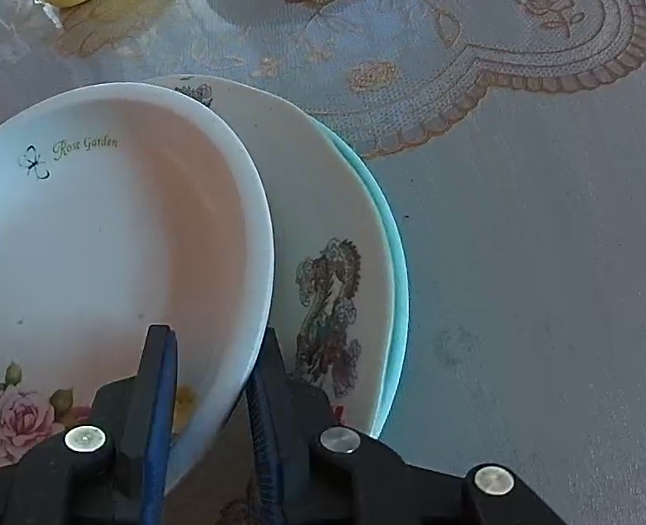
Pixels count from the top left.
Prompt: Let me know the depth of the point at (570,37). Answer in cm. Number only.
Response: 18.8

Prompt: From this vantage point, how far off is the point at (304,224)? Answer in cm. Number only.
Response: 13.7

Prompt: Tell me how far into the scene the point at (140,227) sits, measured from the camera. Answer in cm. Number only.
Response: 15.0

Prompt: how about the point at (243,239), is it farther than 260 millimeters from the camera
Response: No

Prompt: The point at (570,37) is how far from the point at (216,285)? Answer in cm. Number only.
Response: 17.9

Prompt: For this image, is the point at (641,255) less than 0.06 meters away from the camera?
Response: No

